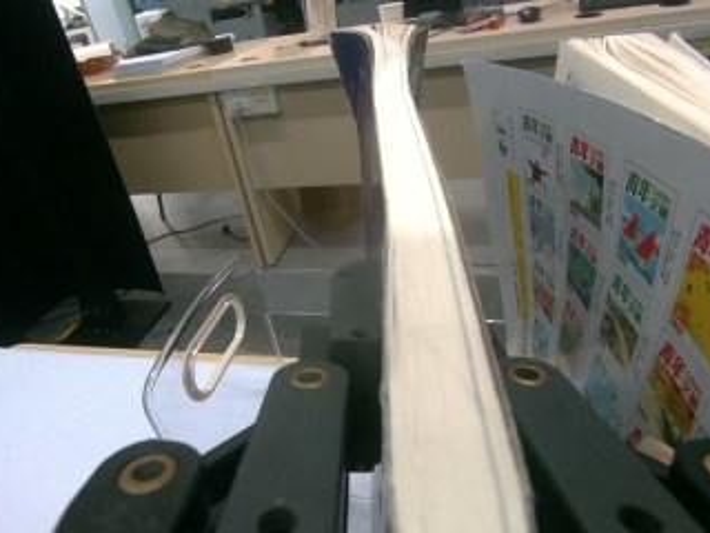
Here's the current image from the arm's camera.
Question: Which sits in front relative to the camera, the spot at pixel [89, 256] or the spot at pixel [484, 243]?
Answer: the spot at pixel [89, 256]

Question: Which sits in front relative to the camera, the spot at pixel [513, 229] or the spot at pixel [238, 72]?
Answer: the spot at pixel [513, 229]

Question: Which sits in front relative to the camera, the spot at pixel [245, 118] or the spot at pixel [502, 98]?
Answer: the spot at pixel [502, 98]

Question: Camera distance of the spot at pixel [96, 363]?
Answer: ~0.50 m

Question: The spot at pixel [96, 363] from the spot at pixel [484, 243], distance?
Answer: ~1.57 m

